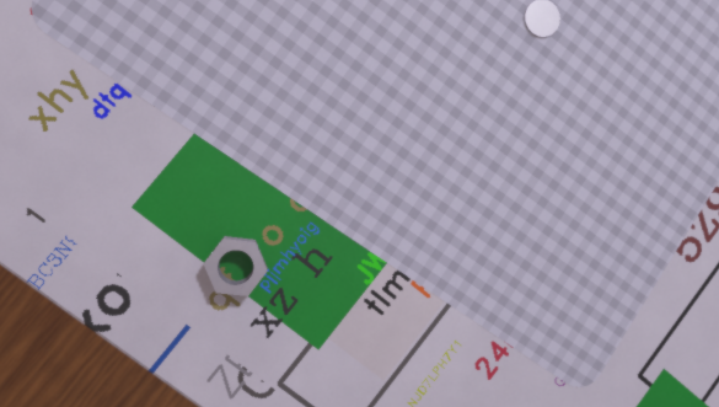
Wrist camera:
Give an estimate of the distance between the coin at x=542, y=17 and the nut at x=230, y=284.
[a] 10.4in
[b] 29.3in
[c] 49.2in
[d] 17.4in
[a]

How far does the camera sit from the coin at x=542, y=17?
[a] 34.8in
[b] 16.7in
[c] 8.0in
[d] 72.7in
[b]

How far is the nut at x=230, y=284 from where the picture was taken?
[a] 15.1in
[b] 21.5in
[a]

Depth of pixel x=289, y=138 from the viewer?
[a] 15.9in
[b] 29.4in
[a]

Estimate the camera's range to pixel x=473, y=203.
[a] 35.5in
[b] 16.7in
[b]

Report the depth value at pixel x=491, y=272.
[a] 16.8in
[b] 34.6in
[a]

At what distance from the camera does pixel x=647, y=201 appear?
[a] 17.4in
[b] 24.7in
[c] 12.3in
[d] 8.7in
[a]

